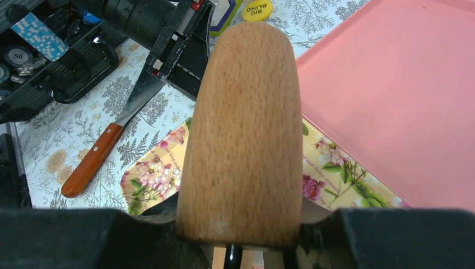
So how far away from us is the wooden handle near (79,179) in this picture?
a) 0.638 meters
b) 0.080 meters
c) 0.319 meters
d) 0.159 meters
c
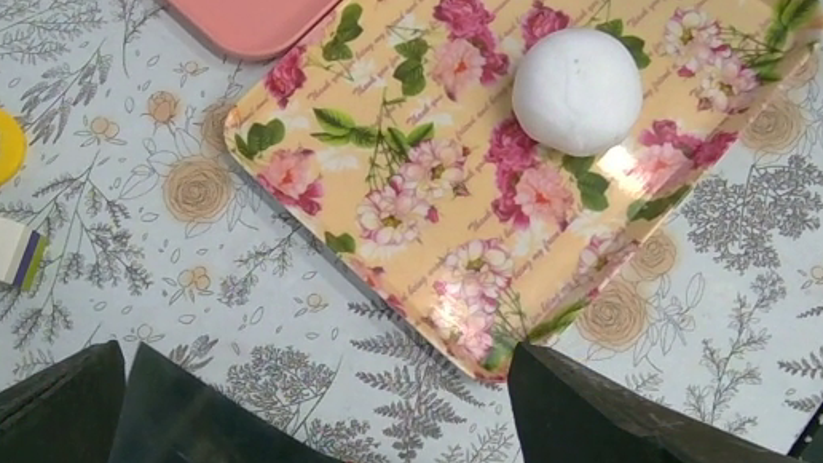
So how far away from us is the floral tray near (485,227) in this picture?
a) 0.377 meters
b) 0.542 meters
a
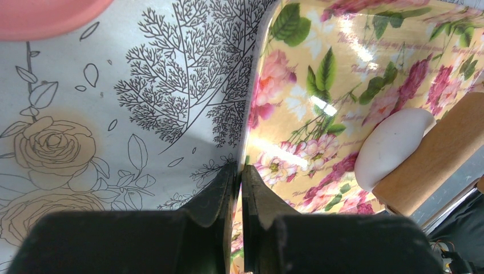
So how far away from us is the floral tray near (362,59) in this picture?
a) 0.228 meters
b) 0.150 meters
b
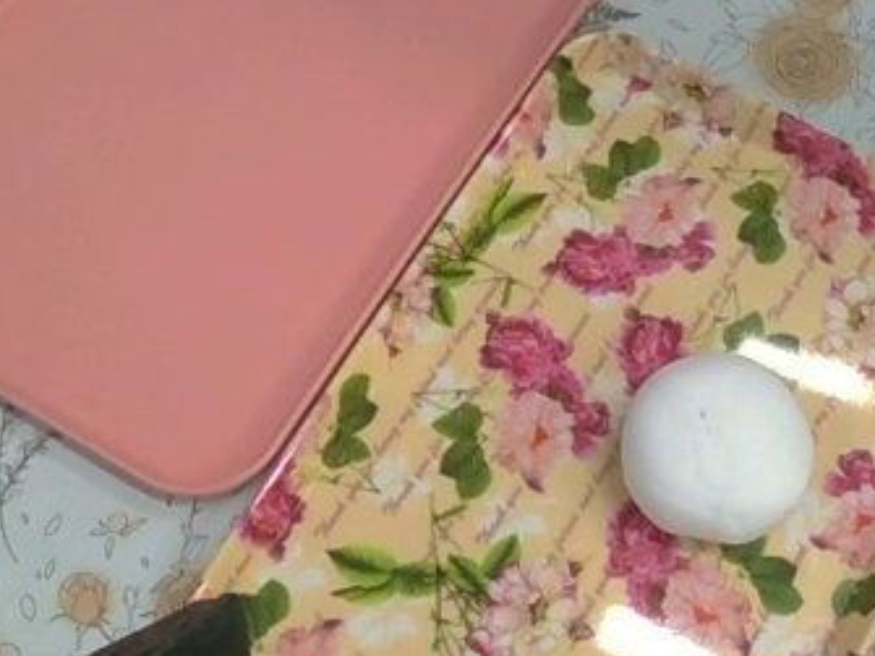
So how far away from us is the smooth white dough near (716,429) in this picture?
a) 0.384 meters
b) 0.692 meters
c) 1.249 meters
a
